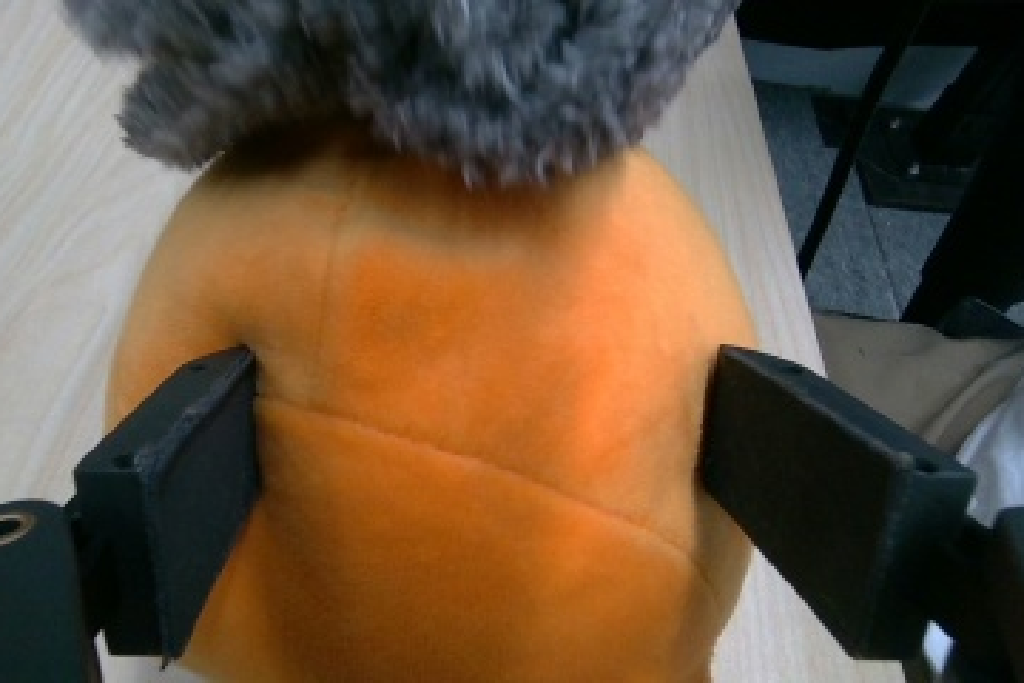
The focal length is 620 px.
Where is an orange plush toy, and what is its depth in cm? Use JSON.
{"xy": [436, 237], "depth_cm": 7.9}
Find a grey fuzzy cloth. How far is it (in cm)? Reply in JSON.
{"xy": [507, 86], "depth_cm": 8.3}
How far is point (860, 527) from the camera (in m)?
0.067
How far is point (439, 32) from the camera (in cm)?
8.0
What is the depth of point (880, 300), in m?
1.028
